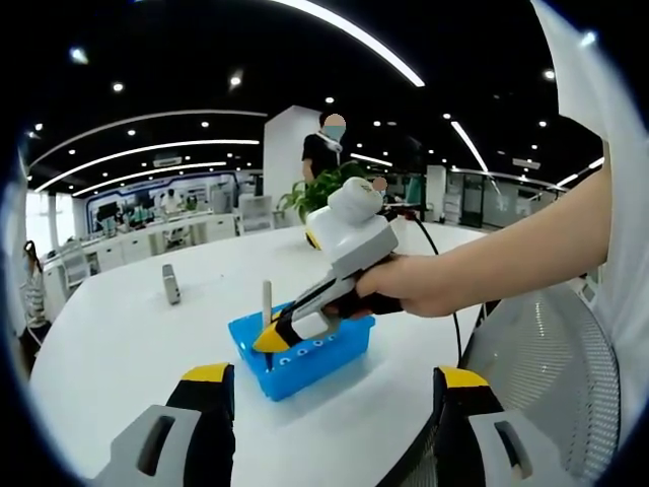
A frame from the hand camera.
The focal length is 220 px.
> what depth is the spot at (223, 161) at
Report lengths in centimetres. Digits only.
458.7
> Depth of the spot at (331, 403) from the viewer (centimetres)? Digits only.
20.3
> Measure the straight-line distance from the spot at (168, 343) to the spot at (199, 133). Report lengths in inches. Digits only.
206.9
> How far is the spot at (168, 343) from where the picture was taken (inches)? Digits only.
10.3
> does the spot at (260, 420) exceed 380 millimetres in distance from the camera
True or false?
False
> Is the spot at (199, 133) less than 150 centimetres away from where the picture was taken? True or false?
False
